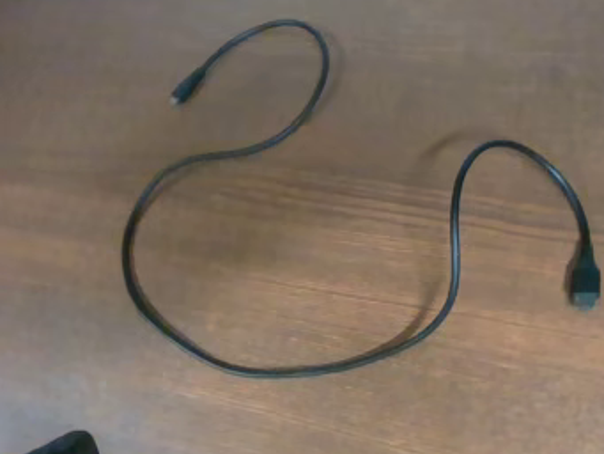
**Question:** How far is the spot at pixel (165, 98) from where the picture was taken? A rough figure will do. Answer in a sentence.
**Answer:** Looking through the camera, the spot at pixel (165, 98) is about 61 cm away.

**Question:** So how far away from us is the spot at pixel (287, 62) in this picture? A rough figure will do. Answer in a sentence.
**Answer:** The estimated depth of the spot at pixel (287, 62) from the camera is 58 cm.

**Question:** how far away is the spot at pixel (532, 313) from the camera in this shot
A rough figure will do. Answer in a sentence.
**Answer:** The camera is separated from the spot at pixel (532, 313) by 40 cm.

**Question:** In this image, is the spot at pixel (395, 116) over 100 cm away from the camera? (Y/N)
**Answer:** N

